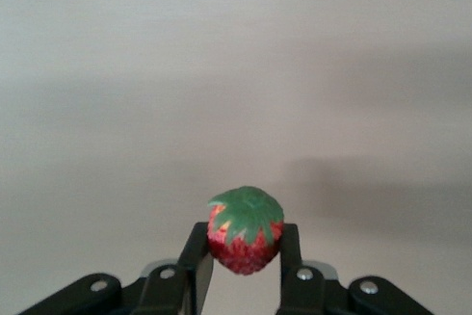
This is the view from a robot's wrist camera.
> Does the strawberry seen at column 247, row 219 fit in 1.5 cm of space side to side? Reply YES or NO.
NO
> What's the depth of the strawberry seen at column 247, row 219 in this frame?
13.7 cm
